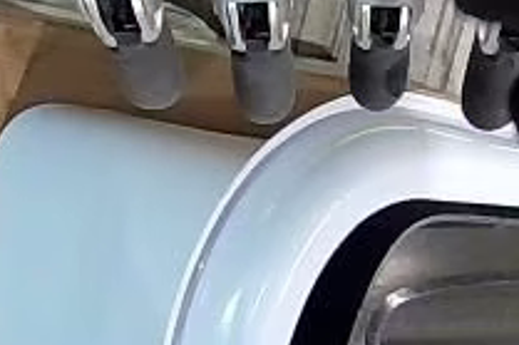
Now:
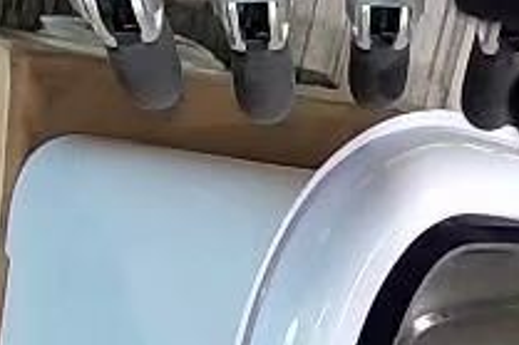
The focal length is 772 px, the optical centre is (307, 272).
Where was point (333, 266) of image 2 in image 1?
[272, 243]
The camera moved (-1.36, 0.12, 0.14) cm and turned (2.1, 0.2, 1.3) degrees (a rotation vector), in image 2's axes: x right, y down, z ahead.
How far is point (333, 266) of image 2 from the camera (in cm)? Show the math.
Match in image 1: (272, 243)
Lens distortion: small
Without the rotation = (272, 243) rotated by (-2.1, -0.2, -1.3) degrees = (269, 272)
Parallax in x = 269 - 333 = -64 px
Pixels from centre = 269 - 307 = -38 px
Depth = (focal length * move right - pixels from centre * move ahead) / parallax = (772 * (-1.36) - (-38) * 0.14) / (-64) = (-1049.92 - (-5.32)) / (-64) = -1044.6 / (-64) = 16.3 cm
